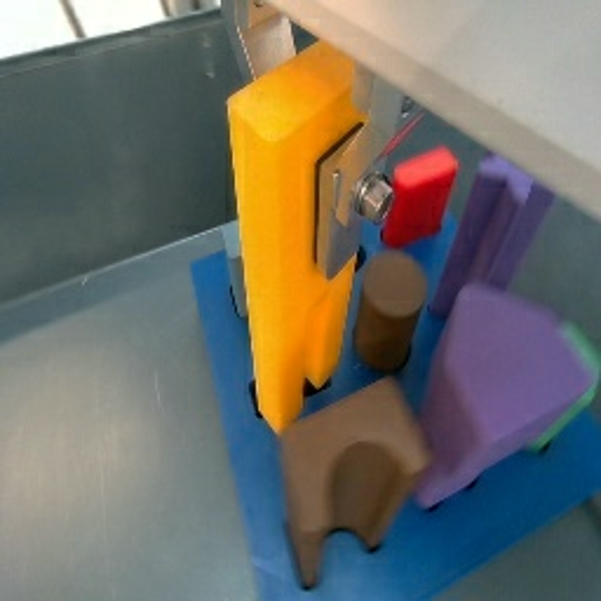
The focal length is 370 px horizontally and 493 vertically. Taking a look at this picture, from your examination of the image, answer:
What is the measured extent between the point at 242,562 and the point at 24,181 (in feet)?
0.96

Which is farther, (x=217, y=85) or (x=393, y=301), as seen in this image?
(x=217, y=85)

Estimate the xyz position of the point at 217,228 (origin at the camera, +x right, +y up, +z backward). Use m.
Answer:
(-0.083, 0.058, -0.396)

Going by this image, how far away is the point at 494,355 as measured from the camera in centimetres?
14.8

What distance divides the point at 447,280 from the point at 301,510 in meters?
0.18

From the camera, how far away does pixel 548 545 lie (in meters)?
0.25

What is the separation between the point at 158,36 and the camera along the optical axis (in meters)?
0.31

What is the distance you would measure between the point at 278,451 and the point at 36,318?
267mm

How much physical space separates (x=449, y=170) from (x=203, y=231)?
246 millimetres

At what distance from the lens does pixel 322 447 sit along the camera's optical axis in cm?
13.1

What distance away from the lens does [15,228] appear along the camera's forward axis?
1.066ft

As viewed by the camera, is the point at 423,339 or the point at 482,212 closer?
the point at 482,212

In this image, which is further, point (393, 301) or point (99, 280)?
point (99, 280)

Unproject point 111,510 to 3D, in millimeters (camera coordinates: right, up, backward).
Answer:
(-134, -116, -266)

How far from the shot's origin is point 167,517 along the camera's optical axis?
26.4 centimetres

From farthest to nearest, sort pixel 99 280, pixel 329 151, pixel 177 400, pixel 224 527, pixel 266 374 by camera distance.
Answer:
1. pixel 99 280
2. pixel 177 400
3. pixel 224 527
4. pixel 266 374
5. pixel 329 151

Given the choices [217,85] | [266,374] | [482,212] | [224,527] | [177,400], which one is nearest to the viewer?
[266,374]

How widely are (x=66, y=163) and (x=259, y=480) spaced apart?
0.26 meters

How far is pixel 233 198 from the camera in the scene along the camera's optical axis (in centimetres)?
39.1

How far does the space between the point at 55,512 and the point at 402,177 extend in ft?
1.04

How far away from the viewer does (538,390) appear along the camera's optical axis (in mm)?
140

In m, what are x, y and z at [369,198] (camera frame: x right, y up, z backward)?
(0.025, 0.026, -0.123)

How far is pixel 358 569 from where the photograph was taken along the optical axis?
203 millimetres
